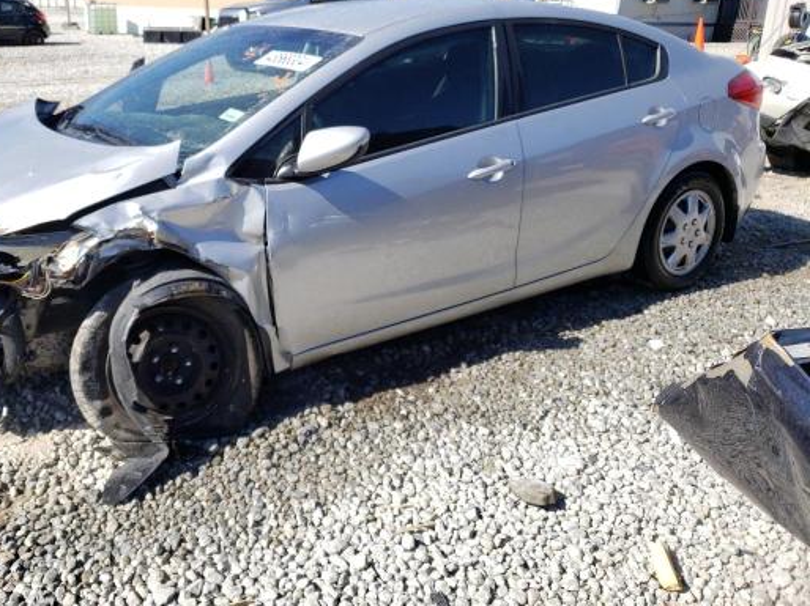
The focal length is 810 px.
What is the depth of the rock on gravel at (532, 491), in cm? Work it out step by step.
Opposite edges: (509, 487), (562, 499)
True span ≈ 19.4 cm
Span in pixels = √((562 - 509)² + (499 - 487)²) = 54 px
Depth = focal length · true span / span in pixels = 810 · 19.4 / 54 = 291.0 cm
